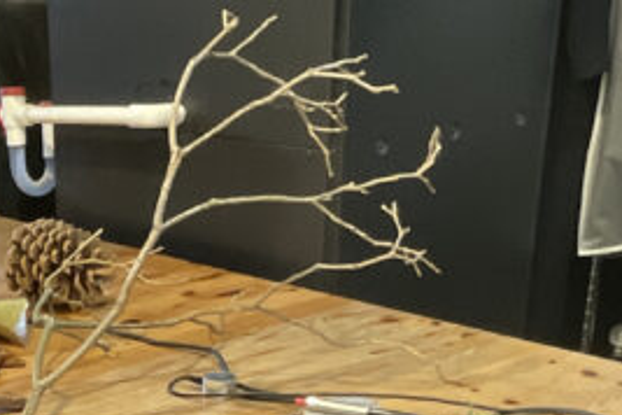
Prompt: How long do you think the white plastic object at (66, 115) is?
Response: about 0.34 metres

